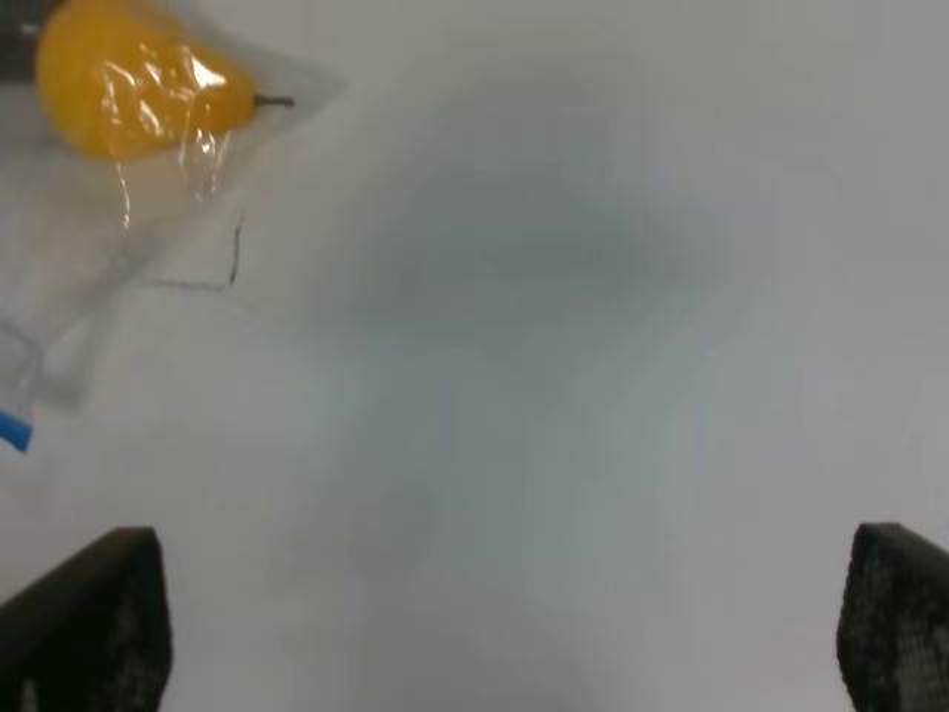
Please report the up or down distance, in the wrist camera image, between the gripper's pointing line and the pear at 128,83. (in cm)
=> 2.9 up
How far should I advance the hand so its fingertips are level with the pear at 128,83, in cm? Just the number.
=> 33.4
how far left or right do the fingers have to go to be in line with the pear at 128,83
(in cm)
=> 15.1 to the left
